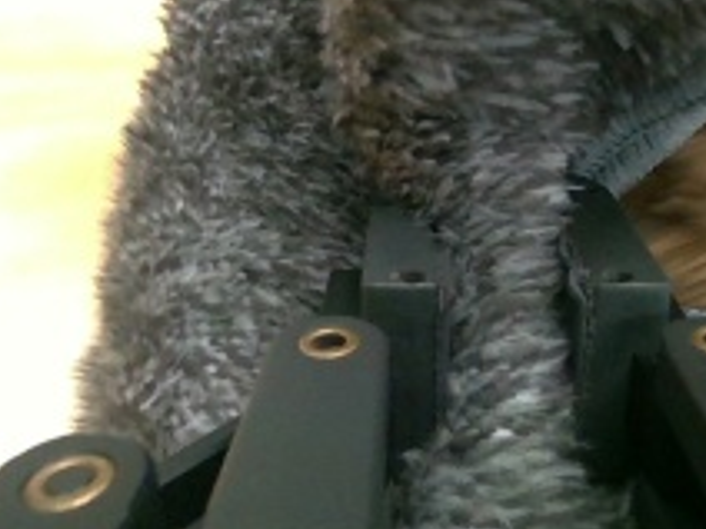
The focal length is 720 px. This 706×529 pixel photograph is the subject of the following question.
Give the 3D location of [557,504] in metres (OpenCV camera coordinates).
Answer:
(0.023, 0.027, 0.078)

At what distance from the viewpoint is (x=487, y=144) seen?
0.310ft

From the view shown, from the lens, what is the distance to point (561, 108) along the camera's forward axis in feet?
0.31

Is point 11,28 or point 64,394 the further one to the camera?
point 11,28

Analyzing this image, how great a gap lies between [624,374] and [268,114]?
66 millimetres

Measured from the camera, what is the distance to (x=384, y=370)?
2.86 inches

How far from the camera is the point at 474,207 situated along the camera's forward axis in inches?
3.69

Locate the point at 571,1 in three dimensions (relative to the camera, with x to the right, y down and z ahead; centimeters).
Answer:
(2.8, -3.4, 8.9)

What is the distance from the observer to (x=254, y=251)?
11.1 centimetres

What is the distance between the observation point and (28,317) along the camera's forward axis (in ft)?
0.48

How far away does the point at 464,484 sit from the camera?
0.269 ft

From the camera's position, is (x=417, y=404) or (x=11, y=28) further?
(x=11, y=28)

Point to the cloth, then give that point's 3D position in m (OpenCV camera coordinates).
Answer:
(401, 48), at (0.007, -0.029, 0.094)

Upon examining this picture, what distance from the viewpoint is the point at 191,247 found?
0.378 feet

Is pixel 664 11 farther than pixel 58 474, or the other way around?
pixel 664 11

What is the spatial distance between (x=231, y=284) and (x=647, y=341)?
0.06m

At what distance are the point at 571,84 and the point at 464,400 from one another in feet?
0.15

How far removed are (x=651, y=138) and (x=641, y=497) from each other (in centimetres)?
5.1
